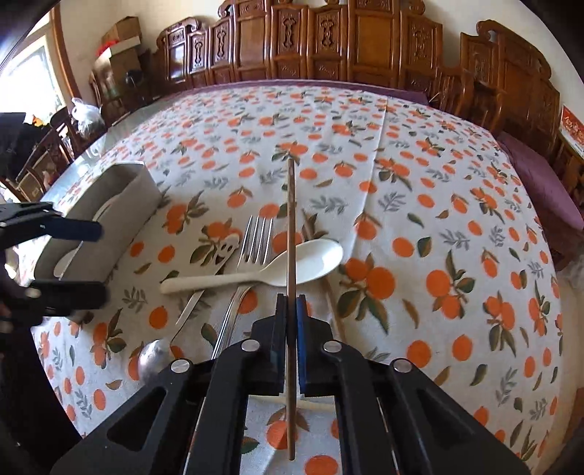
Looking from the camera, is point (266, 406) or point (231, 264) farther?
point (231, 264)

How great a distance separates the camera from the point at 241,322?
15.7 centimetres

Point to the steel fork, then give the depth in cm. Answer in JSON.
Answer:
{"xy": [252, 252], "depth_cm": 19.2}

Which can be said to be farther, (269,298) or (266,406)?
(269,298)

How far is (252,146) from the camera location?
30.5cm

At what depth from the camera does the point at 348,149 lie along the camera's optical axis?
278 millimetres

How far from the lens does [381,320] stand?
0.147 m

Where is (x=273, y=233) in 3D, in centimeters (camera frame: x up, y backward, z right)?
(1.2, -20.3, -1.6)

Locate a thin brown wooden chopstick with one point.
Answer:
(290,234)

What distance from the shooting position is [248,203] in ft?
0.756

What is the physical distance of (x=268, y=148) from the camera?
0.295m

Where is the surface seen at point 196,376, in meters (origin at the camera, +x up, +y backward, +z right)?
(-0.048, -0.068, -0.035)

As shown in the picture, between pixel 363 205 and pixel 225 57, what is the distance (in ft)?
4.960

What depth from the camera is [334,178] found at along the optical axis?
0.243m

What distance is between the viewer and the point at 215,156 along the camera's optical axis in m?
0.300

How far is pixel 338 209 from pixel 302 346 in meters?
0.157

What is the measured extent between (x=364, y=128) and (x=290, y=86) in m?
0.337

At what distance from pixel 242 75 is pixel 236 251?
4.646 ft

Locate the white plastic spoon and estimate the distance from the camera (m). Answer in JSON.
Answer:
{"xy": [277, 272], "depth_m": 0.178}

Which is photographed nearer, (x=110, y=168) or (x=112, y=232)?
(x=112, y=232)
